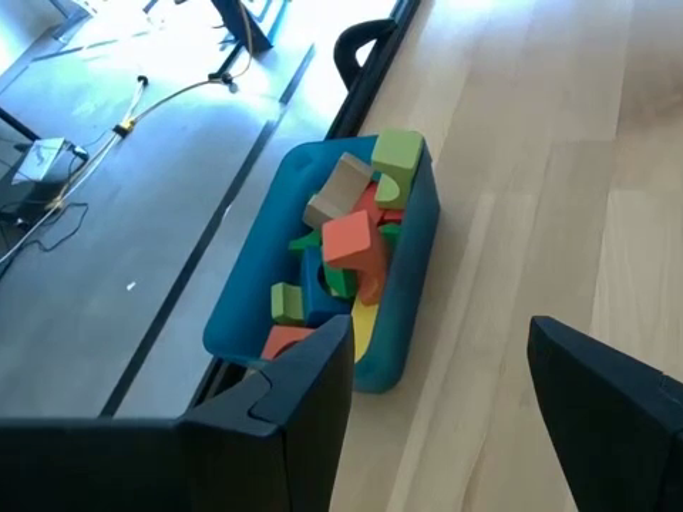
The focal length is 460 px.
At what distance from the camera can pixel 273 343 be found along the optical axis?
13.26 inches

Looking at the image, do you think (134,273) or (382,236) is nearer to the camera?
(382,236)

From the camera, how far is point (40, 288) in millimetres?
2389

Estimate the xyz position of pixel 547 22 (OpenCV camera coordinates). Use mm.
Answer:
(206, -235, 443)

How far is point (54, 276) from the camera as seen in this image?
2.390 metres

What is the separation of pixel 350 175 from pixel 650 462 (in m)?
0.325

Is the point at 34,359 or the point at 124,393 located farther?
the point at 34,359

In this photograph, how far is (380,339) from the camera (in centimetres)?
27.6

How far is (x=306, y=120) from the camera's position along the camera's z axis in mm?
2202

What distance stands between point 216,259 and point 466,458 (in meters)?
1.751

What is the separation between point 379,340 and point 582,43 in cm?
34.4

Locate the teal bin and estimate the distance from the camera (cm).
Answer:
[249, 299], 35.0 cm

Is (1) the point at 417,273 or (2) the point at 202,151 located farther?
(2) the point at 202,151

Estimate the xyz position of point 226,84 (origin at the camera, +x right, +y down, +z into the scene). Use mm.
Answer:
(-653, -991, 2741)

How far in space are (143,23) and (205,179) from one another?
2.322 m

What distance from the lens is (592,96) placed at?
36.6 cm

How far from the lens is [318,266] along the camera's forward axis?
1.157 ft

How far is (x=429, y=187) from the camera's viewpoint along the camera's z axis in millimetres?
339
